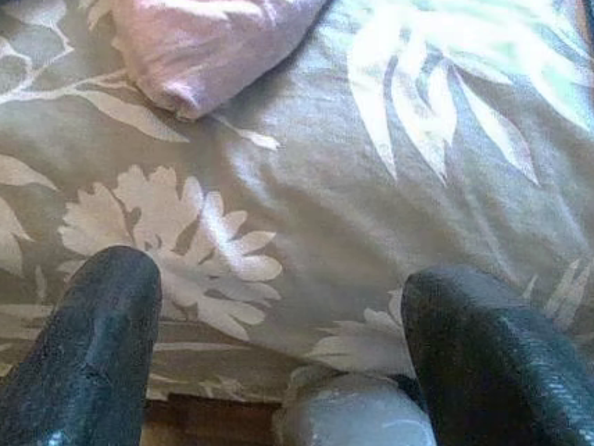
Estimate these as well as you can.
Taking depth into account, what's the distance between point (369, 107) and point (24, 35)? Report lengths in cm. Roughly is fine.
16 centimeters.

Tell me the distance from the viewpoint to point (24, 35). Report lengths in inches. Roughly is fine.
10 inches.

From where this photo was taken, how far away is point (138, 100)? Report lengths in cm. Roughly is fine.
24 centimeters.

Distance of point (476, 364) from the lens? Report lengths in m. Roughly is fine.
0.08 meters.

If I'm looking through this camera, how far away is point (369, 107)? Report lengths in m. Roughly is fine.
0.26 meters.

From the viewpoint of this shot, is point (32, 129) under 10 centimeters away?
Nope.

